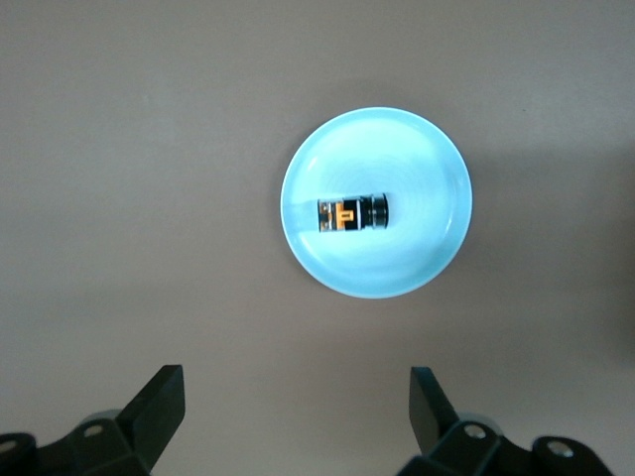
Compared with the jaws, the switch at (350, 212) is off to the right.
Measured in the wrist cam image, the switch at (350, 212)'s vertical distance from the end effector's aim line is 0.072 metres up.
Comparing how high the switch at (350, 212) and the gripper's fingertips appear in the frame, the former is higher.
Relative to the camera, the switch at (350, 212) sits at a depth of 0.353 metres.
